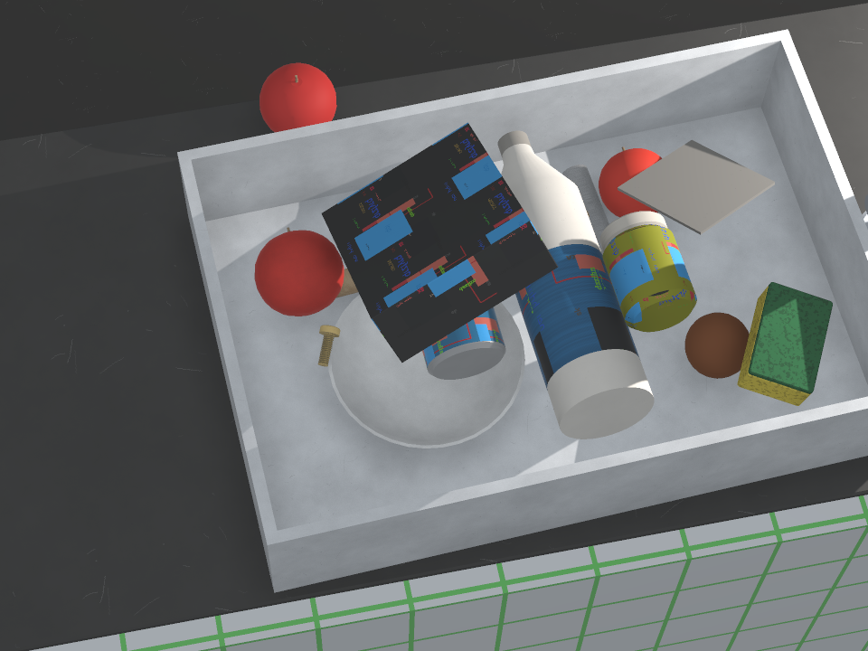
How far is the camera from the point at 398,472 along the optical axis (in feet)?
6.169

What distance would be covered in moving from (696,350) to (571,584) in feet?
2.113

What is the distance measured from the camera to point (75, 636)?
1.806m

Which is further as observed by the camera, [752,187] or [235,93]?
[235,93]

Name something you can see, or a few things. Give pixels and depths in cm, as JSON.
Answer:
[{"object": "sponge", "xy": [785, 344], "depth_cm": 185.7}, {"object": "tile", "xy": [696, 186], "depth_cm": 192.2}]

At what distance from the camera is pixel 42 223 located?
1995mm

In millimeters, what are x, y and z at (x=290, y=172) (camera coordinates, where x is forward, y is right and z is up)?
(1955, -138, 147)

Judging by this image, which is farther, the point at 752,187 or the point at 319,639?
the point at 752,187

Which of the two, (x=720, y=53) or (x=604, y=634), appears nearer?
(x=604, y=634)

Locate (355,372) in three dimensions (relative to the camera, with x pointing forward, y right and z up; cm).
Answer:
(190.9, -7.3, -4.4)

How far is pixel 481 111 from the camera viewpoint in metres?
1.944

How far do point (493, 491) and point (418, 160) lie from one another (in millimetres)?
320

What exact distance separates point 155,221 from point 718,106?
57.4cm

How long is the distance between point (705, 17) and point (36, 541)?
122.8 cm

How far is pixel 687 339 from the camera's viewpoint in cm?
190.5

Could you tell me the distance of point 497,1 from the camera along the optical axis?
2521 mm

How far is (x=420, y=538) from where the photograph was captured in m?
1.799

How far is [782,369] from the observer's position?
184.7 cm
